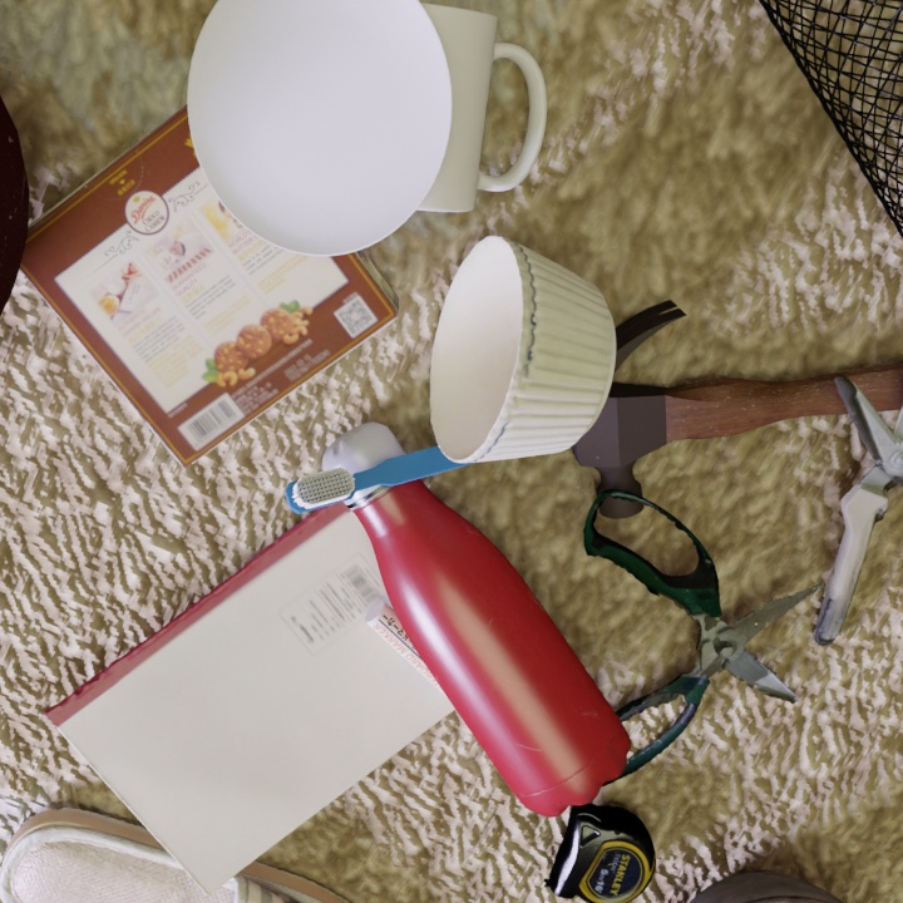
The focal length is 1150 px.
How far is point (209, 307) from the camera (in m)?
0.577
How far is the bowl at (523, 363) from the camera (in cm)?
58.8
